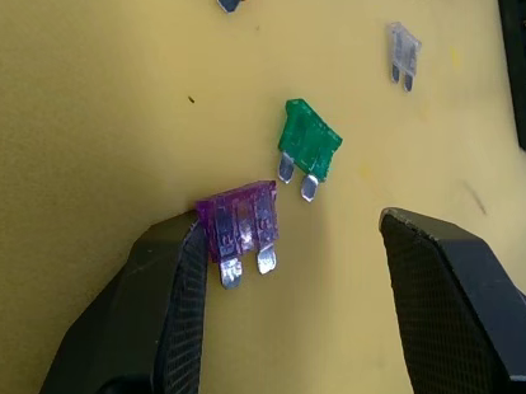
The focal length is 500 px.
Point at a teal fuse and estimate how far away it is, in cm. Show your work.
Position in the image: (309, 142)
Endpoints: (287, 181), (317, 115)
Apparent span = √((317 - 287)² + (181 - 115)²) = 72 px
Real span ≈ 1.8 cm
Distance from the camera = focal length · real span / apparent span = 500 · 1.8 / 72 = 12.5 cm
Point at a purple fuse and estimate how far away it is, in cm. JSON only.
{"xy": [239, 219], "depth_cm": 9.5}
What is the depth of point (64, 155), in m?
0.08
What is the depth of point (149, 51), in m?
0.09
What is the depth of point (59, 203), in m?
0.08
